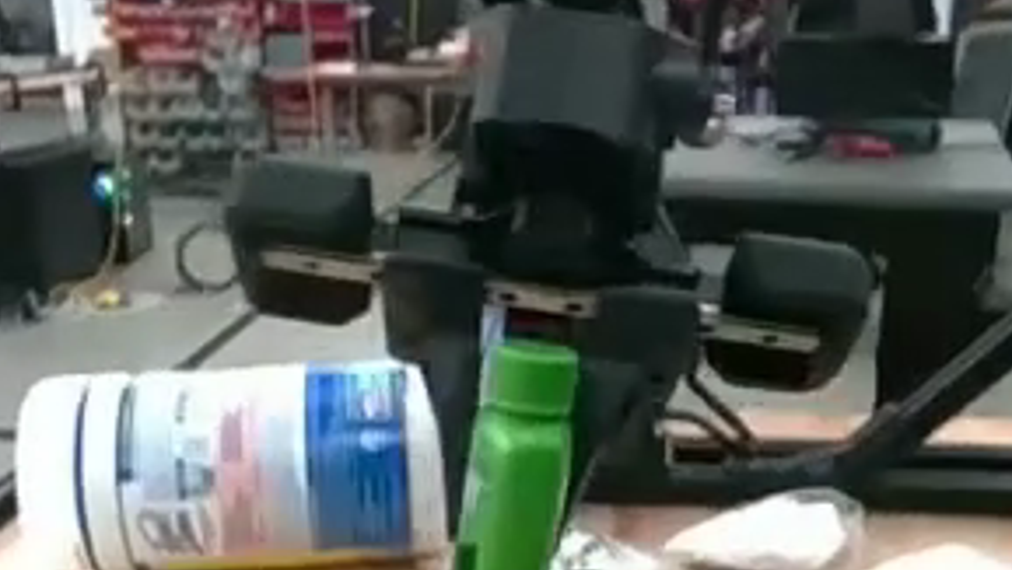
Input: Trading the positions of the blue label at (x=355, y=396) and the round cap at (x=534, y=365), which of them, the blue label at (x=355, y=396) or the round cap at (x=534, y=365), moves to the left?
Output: the round cap
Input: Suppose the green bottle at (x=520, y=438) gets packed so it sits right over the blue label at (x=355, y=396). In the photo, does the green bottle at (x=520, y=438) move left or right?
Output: left
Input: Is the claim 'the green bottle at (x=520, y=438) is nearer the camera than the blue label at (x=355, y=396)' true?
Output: yes
